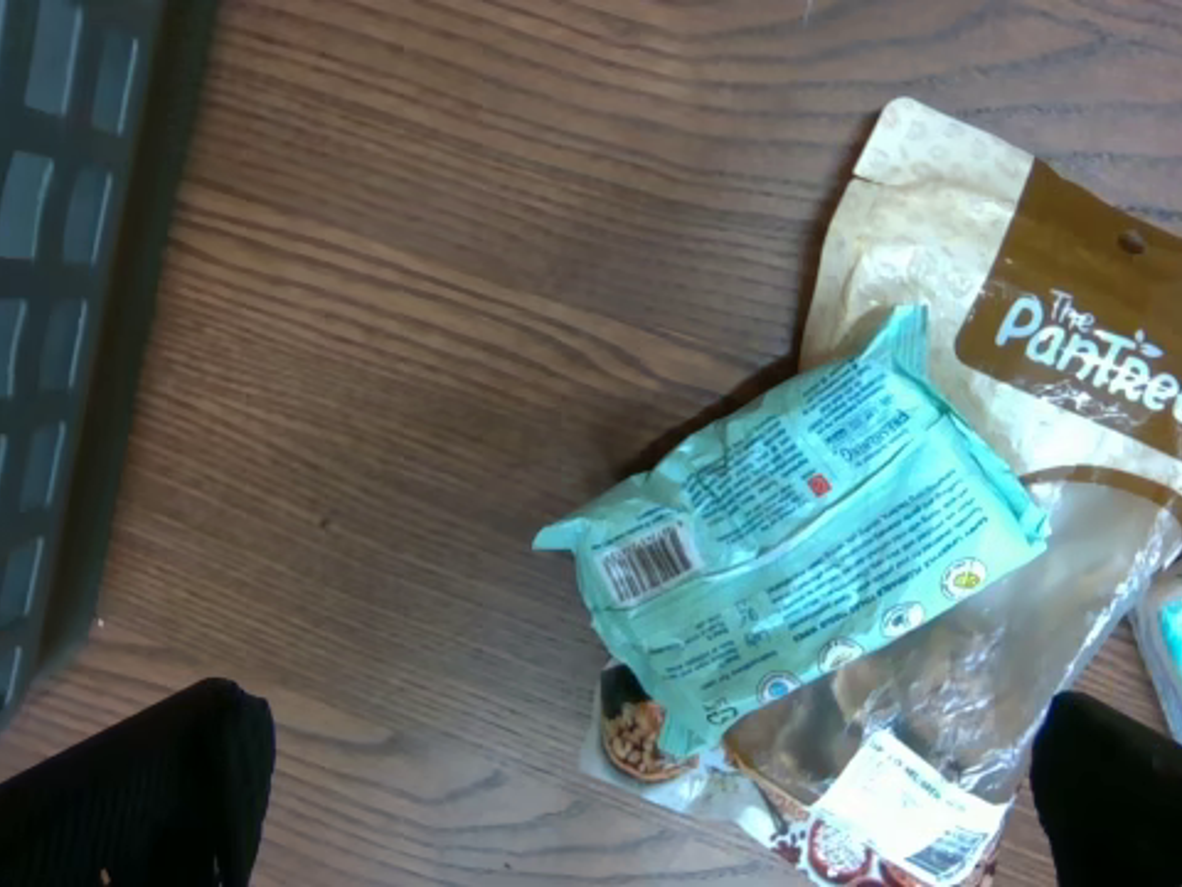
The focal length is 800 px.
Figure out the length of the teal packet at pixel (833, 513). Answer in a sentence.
I'd put the teal packet at pixel (833, 513) at 115 millimeters.

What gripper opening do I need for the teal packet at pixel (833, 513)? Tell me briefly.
74 millimeters, roughly.

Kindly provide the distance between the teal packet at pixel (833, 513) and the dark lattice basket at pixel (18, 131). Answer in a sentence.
I get 218 millimeters.

